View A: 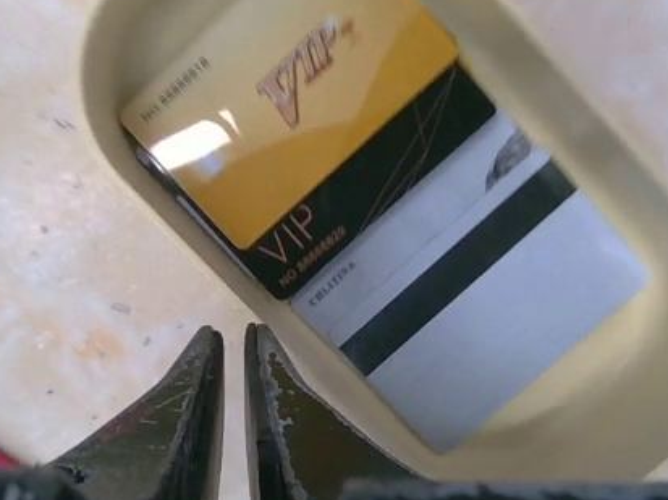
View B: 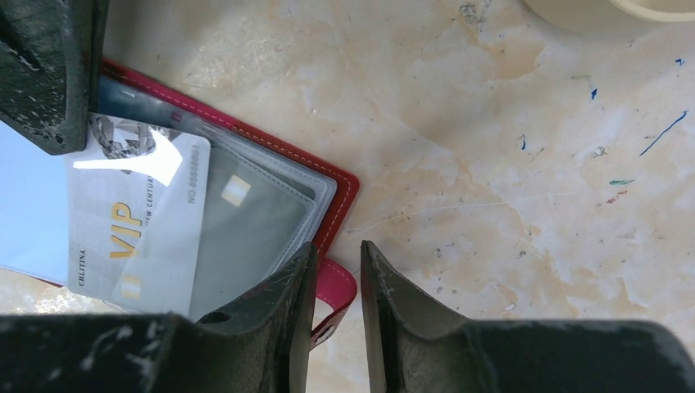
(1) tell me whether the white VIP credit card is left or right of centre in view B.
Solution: Left
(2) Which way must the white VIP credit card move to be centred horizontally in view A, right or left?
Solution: Left
